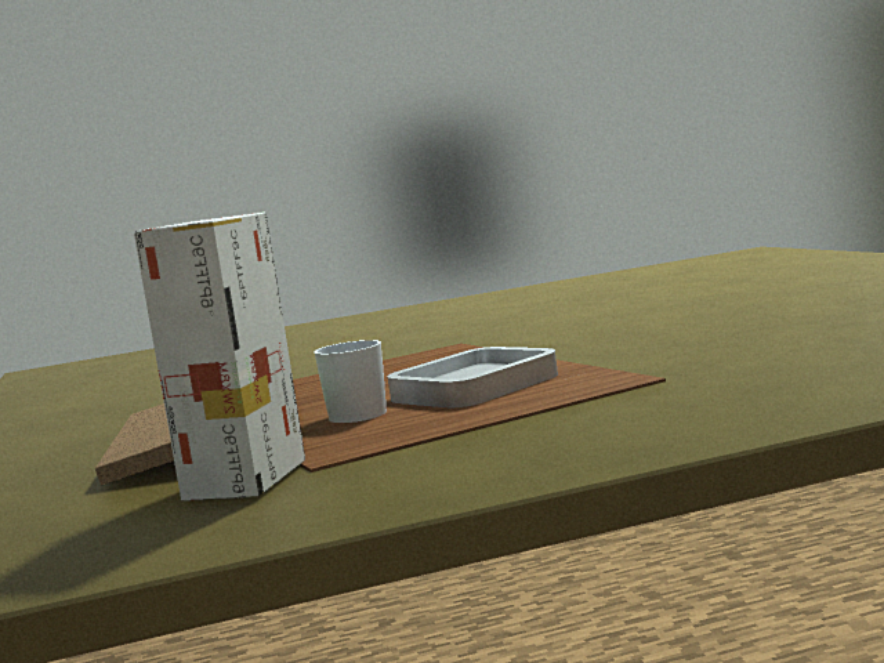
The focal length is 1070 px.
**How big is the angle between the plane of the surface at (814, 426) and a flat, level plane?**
about 0 deg

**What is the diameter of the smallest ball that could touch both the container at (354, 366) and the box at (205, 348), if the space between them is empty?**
about 9.4 cm

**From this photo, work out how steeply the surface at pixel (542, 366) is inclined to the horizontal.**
about 90 deg

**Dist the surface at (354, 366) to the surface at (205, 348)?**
about 17.8 cm

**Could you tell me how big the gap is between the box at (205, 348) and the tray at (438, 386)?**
about 13.6 cm

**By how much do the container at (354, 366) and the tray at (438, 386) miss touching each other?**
about 1.5 cm

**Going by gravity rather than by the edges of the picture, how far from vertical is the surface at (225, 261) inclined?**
about 1 deg

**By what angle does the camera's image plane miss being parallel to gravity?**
about 8 deg

